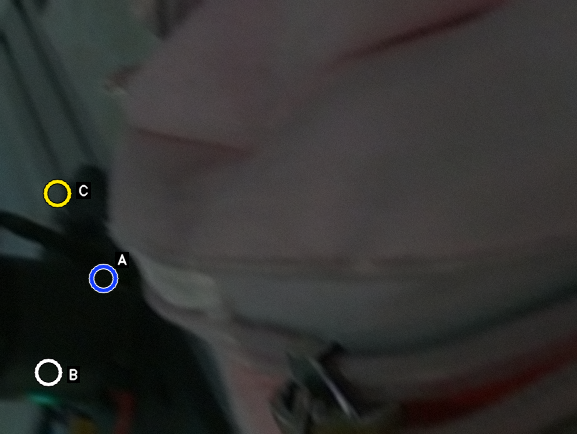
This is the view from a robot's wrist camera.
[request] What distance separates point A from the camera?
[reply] Approximately 39.0 cm.
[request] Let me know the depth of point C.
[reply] Approximately 50.9 cm.
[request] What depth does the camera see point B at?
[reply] Approximately 37.2 cm.
